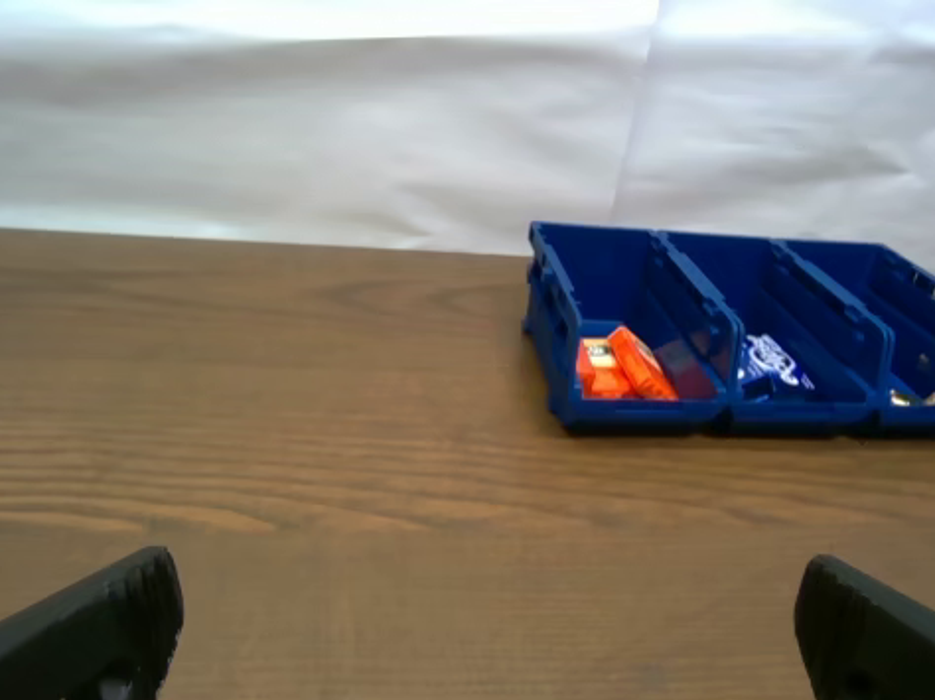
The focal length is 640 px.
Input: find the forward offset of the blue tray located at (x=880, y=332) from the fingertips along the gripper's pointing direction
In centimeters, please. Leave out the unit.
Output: 29.7
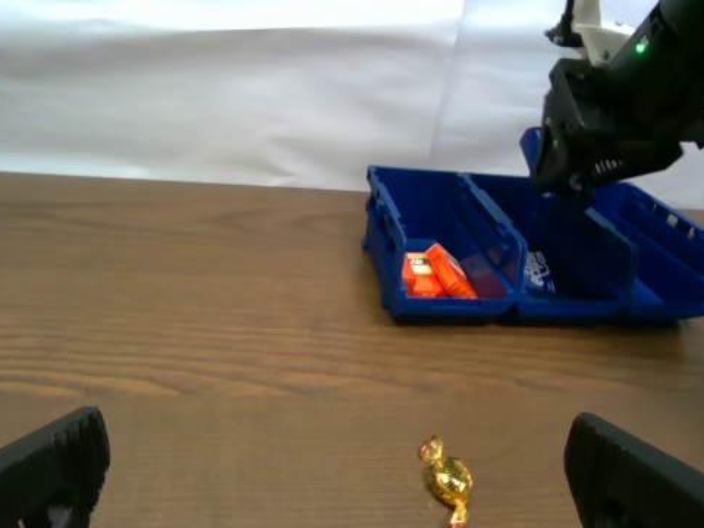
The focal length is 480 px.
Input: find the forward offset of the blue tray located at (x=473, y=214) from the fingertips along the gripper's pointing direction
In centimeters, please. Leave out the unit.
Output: 35.5
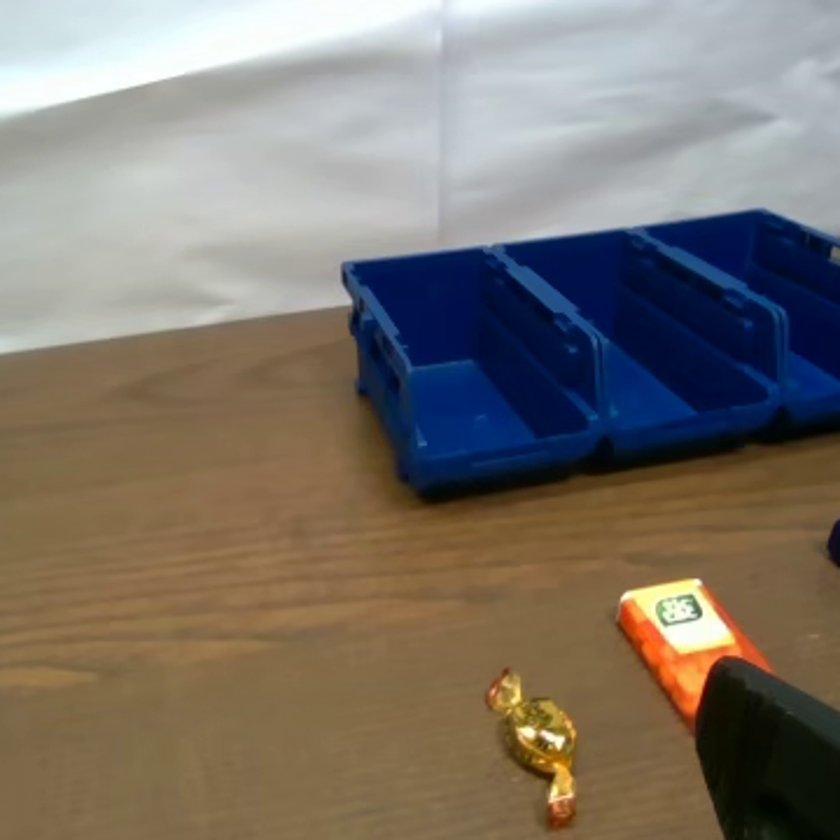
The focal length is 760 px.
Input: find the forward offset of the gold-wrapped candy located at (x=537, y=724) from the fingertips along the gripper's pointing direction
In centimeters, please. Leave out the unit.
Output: 12.8
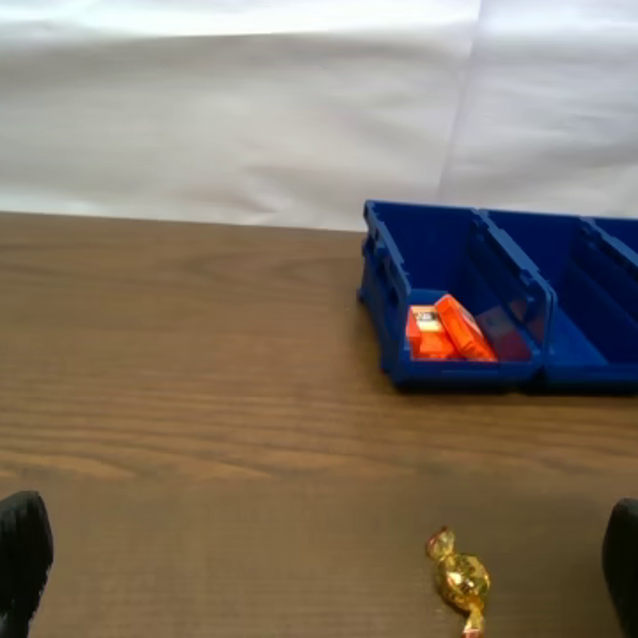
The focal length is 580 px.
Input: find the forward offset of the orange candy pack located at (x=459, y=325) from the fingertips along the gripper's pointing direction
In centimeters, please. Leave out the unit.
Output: 31.4
